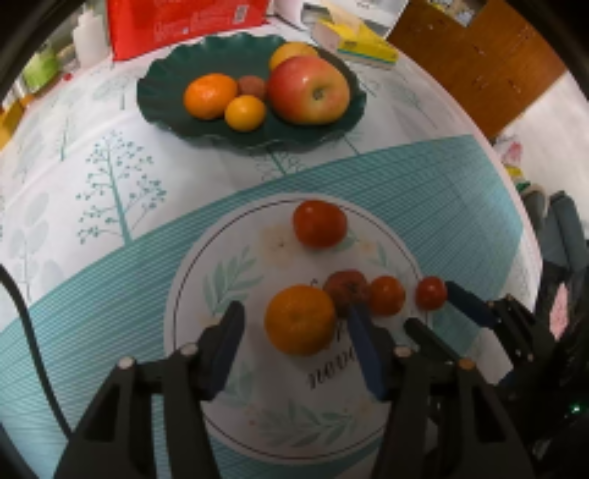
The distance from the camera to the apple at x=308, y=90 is 14.2 cm.
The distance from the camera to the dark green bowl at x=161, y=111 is 14.0 cm.
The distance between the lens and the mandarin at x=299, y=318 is 11.0 cm.
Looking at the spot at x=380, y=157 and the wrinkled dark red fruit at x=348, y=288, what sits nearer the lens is the wrinkled dark red fruit at x=348, y=288.
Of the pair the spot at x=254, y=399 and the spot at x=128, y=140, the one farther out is the spot at x=128, y=140.
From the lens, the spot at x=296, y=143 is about 15.4 cm away.
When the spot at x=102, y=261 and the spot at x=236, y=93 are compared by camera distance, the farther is the spot at x=236, y=93.
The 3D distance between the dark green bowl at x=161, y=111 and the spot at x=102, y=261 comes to 12.8 cm.
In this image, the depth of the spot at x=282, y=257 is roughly 15.1 cm.
